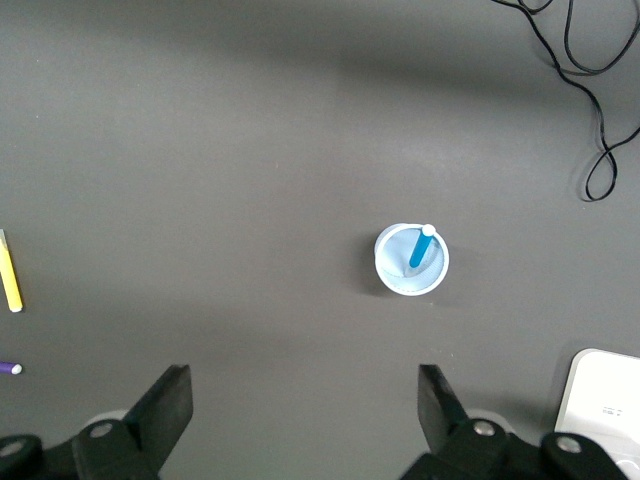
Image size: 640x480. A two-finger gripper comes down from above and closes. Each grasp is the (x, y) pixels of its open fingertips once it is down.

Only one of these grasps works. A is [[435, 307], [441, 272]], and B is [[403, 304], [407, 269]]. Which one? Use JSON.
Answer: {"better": "B", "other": "finger_hits_object"}

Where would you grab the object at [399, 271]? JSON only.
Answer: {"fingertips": [[414, 219], [441, 284]]}

